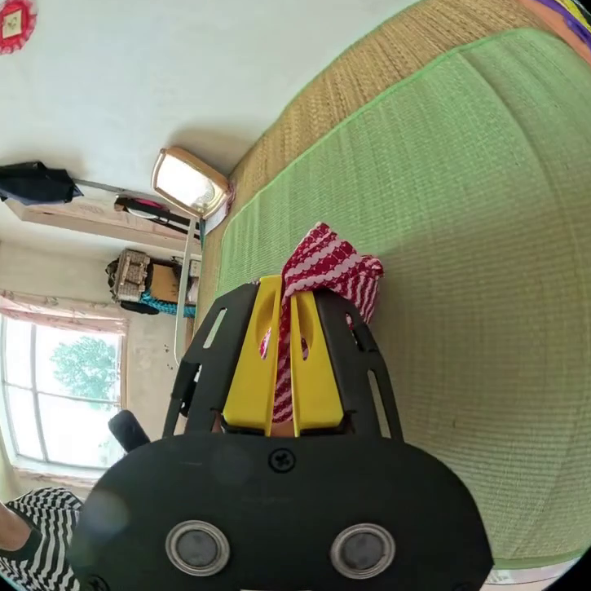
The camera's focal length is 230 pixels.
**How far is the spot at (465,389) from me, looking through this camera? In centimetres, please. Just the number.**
16.5

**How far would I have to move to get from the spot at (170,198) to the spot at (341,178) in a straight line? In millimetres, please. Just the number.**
798

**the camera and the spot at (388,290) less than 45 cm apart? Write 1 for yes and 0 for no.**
1

